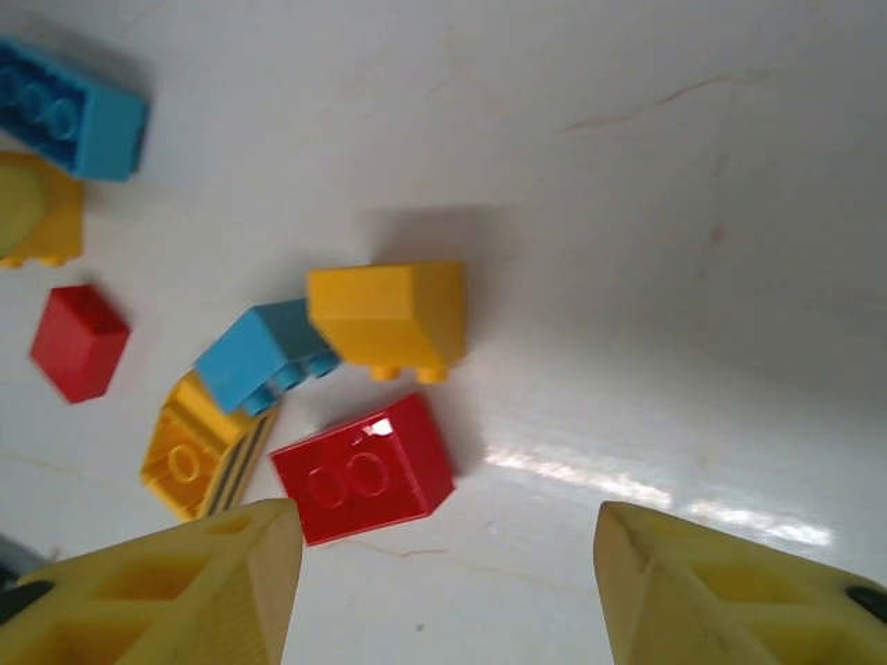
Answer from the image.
How far do I shift left or right to line up with the red lego seen at column 363, row 467 (centimeters)? -> left: 2.4 cm
How far away along the pointing direction is the red lego seen at column 363, row 467 from the gripper fingertips (centimeters)? -> 5.4 cm
